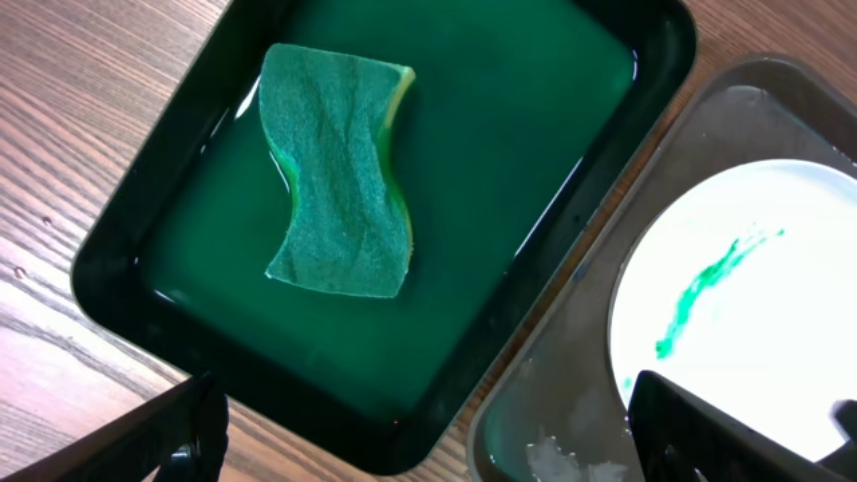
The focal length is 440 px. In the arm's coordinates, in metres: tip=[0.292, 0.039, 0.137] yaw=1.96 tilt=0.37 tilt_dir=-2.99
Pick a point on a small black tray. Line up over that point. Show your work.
Small black tray: pixel (650, 24)
Spot straight below the gripper: (404, 277)
Offset right in the picture: about 0.122 m
Offset up in the picture: about 0.131 m
Picture right, in the arm's axes = (cos(yaw), sin(yaw)) = (cos(1.96), sin(1.96)) = (-0.379, 0.925)
Picture up, in the arm's axes = (-sin(yaw), cos(yaw)) = (-0.925, -0.379)
Move = offset right * picture right + offset up * picture up = 0.122 * (-0.379, 0.925) + 0.131 * (-0.925, -0.379) = (-0.167, 0.063) m
Target = tip + move = (0.292, 0.039) + (-0.167, 0.063) = (0.125, 0.102) m
Distance to move = sqrt((-0.167)^2 + 0.063^2) = 0.178 m
Already lined up (within 0.02 m)? 0.178 >= 0.02, so no
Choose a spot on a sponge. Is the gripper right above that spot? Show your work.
Sponge: pixel (331, 94)
Spot straight below the gripper: (404, 277)
Offset right in the picture: about -0.035 m
Offset up in the picture: about 0.090 m
Picture right, in the arm's axes = (cos(yaw), sin(yaw)) = (cos(1.96), sin(1.96)) = (-0.379, 0.925)
Picture up, in the arm's axes = (-sin(yaw), cos(yaw)) = (-0.925, -0.379)
Move = offset right * picture right + offset up * picture up = -0.035 * (-0.379, 0.925) + 0.090 * (-0.925, -0.379) = (-0.070, -0.066) m
Target = tip + move = (0.292, 0.039) + (-0.070, -0.066) = (0.222, -0.027) m
Distance to move = sqrt((-0.070)^2 + (-0.066)^2) = 0.096 m
Lined up (within 0.02 m)? 0.096 >= 0.02, so no
